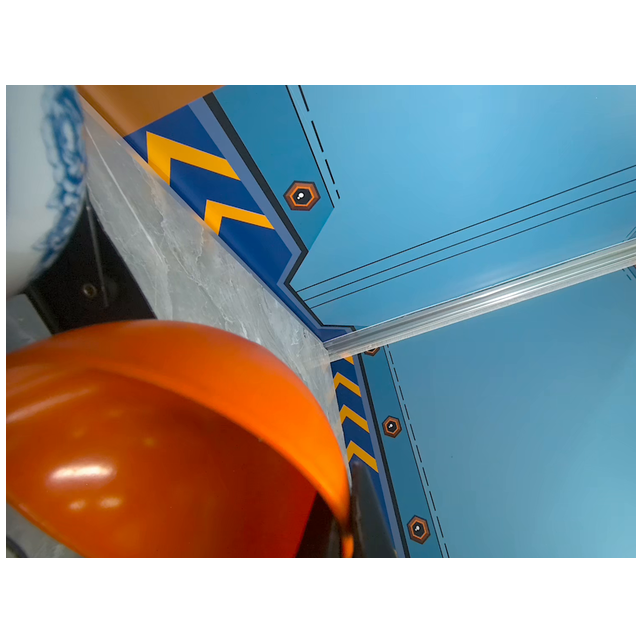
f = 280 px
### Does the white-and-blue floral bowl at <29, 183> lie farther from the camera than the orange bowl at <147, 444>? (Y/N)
N

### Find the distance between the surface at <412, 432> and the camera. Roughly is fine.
66 centimetres

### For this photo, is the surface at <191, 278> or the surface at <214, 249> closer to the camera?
The surface at <191, 278>

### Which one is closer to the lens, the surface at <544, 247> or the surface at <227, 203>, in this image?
The surface at <227, 203>

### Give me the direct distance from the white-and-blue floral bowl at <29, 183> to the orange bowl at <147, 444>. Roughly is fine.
9 centimetres

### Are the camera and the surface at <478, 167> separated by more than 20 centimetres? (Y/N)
Y

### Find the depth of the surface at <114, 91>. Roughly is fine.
26 centimetres

